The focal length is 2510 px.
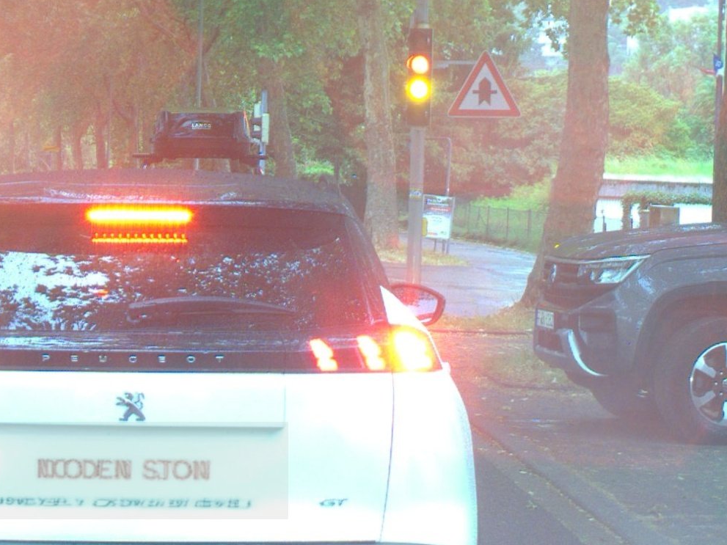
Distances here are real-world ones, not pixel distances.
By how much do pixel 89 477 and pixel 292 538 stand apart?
0.50 metres

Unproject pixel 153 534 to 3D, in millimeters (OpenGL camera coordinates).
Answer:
(-497, -615, -5947)

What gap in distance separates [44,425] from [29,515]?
22 centimetres

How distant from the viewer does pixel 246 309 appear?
5988mm

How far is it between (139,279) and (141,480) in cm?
48

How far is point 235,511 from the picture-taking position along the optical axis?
599cm

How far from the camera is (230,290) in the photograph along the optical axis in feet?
19.7

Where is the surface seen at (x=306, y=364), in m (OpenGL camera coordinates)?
(-0.14, -0.22, -6.10)

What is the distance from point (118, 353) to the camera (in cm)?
595

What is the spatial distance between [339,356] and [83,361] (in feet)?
2.00

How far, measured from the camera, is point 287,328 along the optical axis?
605cm

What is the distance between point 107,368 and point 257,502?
478 millimetres

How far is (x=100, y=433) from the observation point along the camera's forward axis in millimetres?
5935

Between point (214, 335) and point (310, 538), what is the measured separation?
1.74 ft

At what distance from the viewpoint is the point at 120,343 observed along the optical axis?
6036 millimetres

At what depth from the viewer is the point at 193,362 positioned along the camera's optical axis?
599cm

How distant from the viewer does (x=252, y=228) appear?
6.04 metres

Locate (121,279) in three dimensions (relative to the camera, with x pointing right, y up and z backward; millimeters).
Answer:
(-578, -17, -5985)
